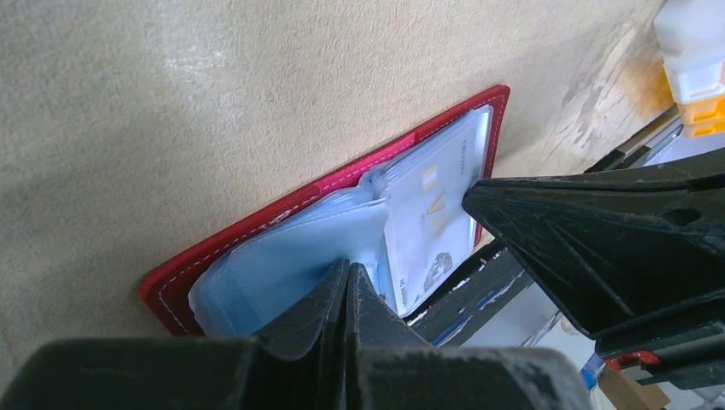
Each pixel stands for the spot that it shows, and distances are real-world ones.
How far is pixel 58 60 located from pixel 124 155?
0.068 feet

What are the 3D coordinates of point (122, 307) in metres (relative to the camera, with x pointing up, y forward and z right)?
(-0.026, 0.097, -0.065)

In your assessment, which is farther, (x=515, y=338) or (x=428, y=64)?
(x=515, y=338)

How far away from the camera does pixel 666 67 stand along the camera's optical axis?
24.1 centimetres

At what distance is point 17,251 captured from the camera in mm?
74

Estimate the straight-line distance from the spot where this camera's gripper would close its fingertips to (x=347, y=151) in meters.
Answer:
0.051

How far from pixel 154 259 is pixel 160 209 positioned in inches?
0.59

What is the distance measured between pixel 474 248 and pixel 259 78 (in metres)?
0.208

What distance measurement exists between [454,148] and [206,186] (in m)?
0.097

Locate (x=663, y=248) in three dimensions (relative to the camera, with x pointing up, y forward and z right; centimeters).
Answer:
(-1.5, 13.2, 10.7)

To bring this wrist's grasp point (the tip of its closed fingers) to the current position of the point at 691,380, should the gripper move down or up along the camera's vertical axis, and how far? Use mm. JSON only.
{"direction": "down", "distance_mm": 38}

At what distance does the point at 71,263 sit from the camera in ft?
0.270

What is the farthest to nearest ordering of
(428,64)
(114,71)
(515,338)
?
(515,338)
(428,64)
(114,71)

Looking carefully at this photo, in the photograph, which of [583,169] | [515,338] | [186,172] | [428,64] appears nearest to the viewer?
[186,172]

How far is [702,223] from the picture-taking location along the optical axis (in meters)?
0.112

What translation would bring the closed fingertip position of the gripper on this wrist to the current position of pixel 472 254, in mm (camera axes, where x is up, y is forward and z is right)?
(-10, 119, 84)

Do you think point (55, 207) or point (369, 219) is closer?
point (55, 207)

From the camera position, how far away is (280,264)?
12.1 centimetres

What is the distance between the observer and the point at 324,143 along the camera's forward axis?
0.113m

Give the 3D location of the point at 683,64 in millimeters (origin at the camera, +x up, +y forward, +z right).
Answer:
(93, 236, 205)

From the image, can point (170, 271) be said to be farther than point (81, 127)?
Yes

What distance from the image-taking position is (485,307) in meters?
0.337

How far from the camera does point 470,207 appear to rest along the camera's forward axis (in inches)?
6.86

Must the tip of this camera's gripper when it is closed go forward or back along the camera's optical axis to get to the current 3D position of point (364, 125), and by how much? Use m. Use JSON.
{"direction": "back", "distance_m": 0.027}

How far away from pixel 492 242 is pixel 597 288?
4.99 inches

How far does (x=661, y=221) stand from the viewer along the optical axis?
0.120 meters

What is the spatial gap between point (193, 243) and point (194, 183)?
0.062ft
